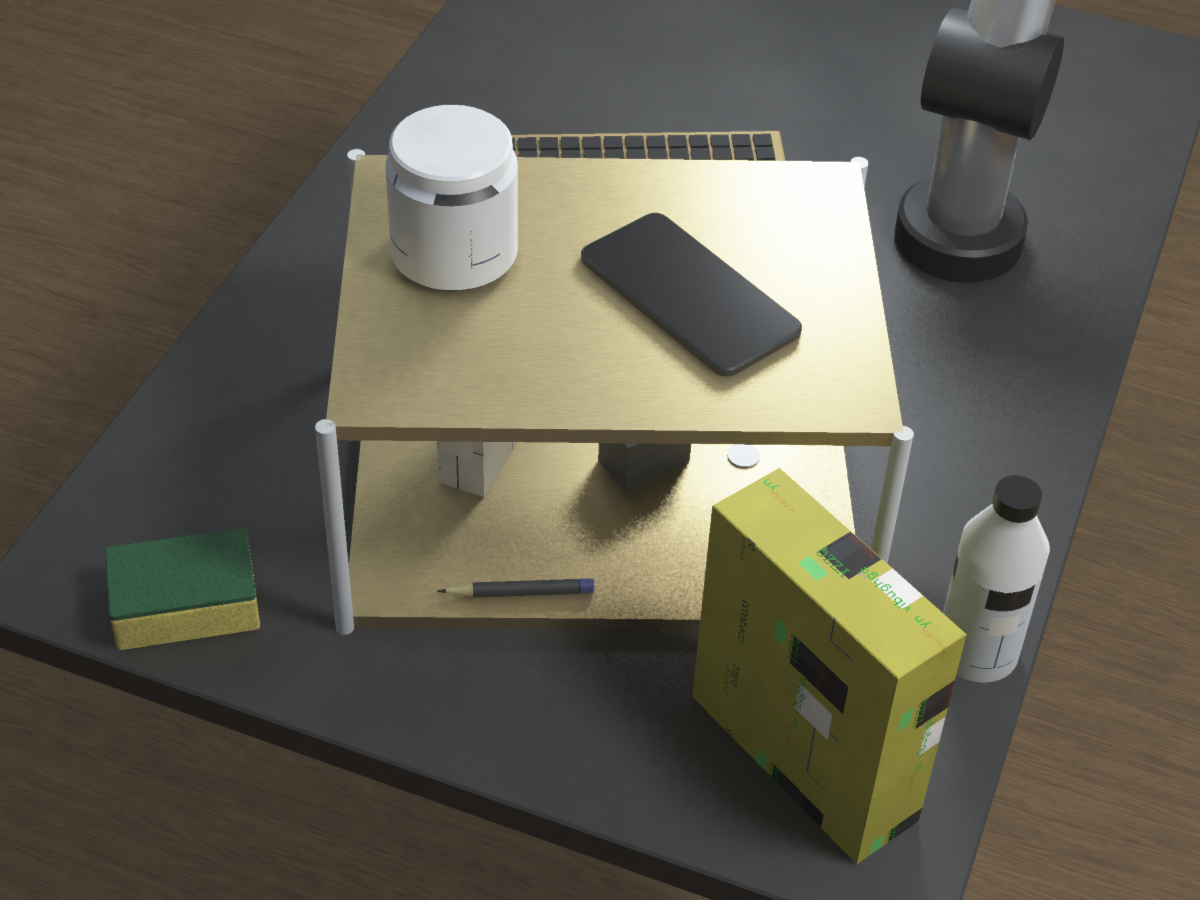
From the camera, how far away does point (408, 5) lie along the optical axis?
328.5 centimetres

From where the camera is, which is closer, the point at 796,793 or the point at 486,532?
the point at 796,793

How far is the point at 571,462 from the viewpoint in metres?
1.523

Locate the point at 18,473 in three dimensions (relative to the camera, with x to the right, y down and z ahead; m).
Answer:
(-0.732, 0.030, 2.547)

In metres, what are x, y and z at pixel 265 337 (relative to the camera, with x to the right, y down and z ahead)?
(-0.269, -0.090, 1.625)

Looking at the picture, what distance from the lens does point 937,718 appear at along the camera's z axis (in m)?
1.235

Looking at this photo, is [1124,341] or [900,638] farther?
[1124,341]

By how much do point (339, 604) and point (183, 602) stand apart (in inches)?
4.17

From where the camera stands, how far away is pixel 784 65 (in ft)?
6.247

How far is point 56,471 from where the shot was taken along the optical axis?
2.551 m

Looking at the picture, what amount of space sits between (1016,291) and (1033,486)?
1.364 feet

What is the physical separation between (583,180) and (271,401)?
1.028ft

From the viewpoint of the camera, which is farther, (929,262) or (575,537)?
(929,262)

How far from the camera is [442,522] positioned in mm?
1477

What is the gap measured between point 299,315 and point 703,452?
359mm

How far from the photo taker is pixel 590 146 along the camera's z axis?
178.2cm

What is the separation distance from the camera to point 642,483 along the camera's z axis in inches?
59.45
